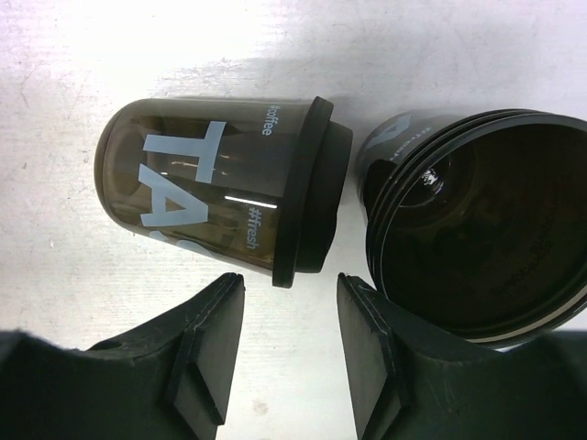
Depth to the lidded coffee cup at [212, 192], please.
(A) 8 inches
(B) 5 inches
(B)
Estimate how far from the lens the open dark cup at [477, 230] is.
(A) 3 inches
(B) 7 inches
(B)
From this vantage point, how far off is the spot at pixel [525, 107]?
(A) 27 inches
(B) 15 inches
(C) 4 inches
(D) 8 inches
(D)
